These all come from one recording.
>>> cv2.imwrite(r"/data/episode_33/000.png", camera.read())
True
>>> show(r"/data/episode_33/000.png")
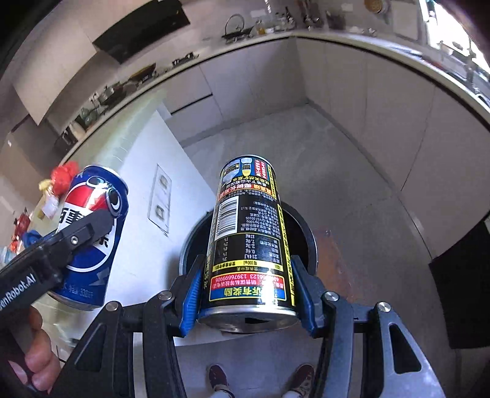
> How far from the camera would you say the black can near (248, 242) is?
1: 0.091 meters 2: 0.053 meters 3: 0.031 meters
1
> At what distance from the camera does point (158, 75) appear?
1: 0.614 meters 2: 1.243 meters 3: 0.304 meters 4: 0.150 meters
2
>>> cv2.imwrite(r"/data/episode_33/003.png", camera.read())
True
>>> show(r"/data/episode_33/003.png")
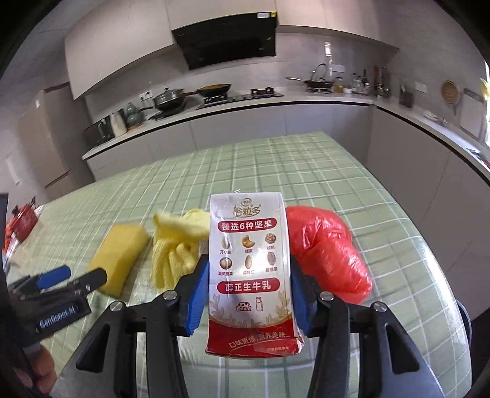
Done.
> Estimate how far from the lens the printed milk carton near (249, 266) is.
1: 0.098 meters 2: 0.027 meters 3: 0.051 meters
1
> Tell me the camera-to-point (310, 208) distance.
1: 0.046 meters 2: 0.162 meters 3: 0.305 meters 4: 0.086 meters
2
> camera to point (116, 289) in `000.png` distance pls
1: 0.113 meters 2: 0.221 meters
2
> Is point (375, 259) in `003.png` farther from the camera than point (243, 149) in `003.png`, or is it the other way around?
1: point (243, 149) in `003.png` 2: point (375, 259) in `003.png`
1
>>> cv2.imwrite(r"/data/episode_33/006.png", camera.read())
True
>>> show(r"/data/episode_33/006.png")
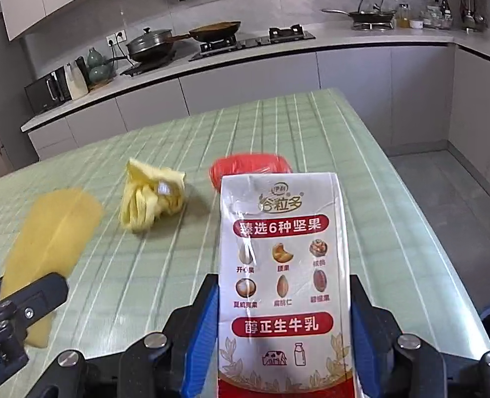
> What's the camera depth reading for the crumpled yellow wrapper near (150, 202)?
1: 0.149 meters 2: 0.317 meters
2
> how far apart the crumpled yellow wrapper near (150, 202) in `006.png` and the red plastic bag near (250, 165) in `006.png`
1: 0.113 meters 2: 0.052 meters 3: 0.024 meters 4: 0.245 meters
1
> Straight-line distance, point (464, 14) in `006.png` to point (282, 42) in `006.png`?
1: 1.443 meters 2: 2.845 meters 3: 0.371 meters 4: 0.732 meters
1
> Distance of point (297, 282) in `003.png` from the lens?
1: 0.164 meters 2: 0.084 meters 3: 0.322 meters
2
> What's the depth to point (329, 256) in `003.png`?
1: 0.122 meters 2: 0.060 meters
1
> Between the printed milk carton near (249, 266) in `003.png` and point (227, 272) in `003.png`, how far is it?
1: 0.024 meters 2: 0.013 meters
2
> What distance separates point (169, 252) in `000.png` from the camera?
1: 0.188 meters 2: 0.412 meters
2
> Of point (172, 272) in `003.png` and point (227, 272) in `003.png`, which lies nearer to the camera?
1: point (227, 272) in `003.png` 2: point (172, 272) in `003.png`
1
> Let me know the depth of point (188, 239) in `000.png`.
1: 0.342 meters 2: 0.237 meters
1
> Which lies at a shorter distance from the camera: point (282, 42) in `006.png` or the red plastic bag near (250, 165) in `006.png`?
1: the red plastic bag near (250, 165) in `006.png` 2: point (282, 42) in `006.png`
1
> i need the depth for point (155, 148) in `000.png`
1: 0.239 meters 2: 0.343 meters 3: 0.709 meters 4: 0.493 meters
4
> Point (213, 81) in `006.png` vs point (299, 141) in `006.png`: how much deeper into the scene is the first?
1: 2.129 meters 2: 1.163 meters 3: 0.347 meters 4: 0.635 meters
2
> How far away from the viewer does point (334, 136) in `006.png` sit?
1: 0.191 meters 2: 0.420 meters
2
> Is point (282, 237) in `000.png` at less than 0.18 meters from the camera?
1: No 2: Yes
2
